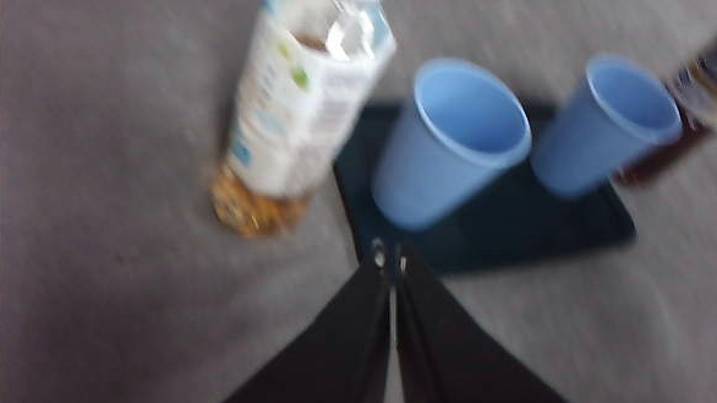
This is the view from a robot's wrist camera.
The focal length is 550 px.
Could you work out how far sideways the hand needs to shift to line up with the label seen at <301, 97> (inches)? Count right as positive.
-1.8
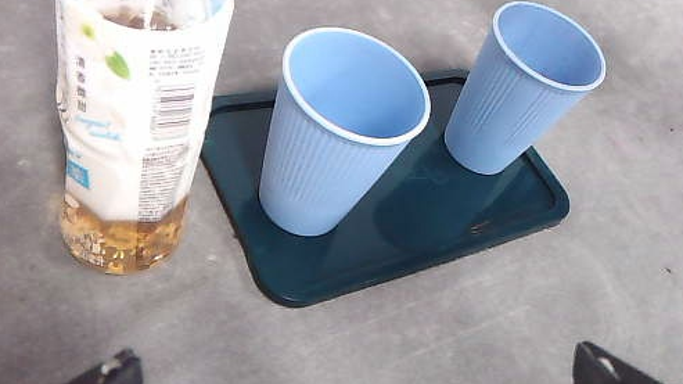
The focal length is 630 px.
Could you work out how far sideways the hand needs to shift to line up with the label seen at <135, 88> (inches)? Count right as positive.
-3.3
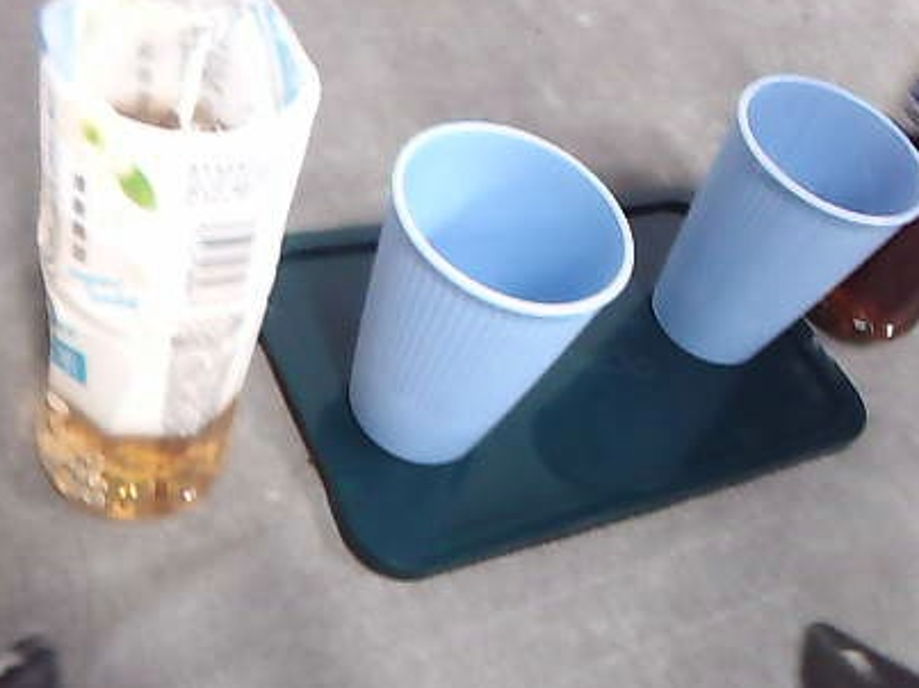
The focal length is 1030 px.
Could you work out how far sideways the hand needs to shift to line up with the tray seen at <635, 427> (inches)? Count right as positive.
3.4
